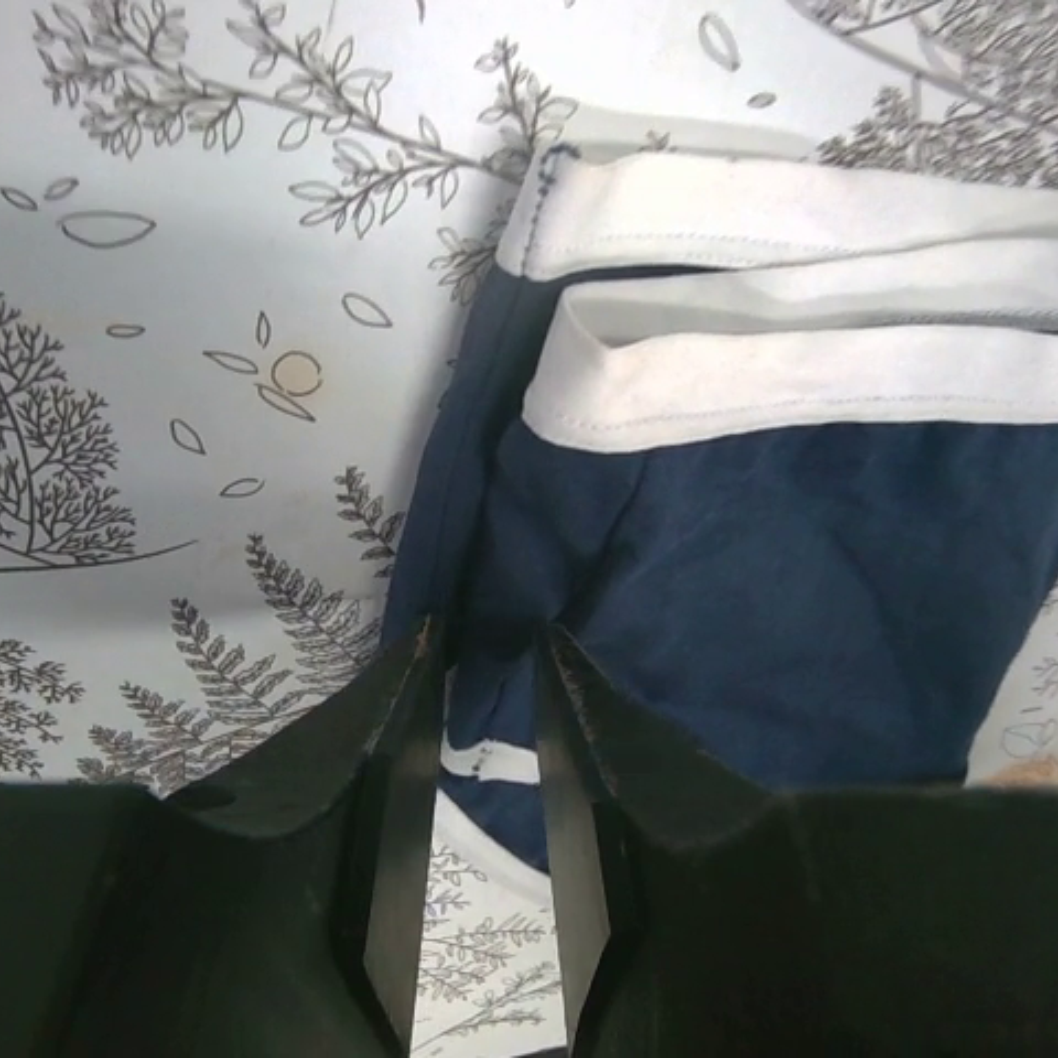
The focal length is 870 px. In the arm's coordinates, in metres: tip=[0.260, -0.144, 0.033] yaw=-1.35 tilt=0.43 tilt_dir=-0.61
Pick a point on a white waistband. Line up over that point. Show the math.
White waistband: pixel (651, 208)
Where the gripper would land: (473, 614)
Offset right in the image ~ 0.029 m
Offset up in the image ~ 0.067 m
Image right, in the arm's axes = (cos(yaw), sin(yaw)) = (cos(-1.35), sin(-1.35)) = (0.219, -0.976)
Image up, in the arm's axes = (-sin(yaw), cos(yaw)) = (0.976, 0.219)
Move = offset right * image right + offset up * image up = 0.029 * (0.219, -0.976) + 0.067 * (0.976, 0.219) = (0.072, -0.014) m
New position = tip + move = (0.260, -0.144) + (0.072, -0.014) = (0.332, -0.158) m
Distance to move = sqrt(0.072**2 + (-0.014)**2) = 0.073 m
Lined up already (within 0.02 m)? 0.073 >= 0.02, so no
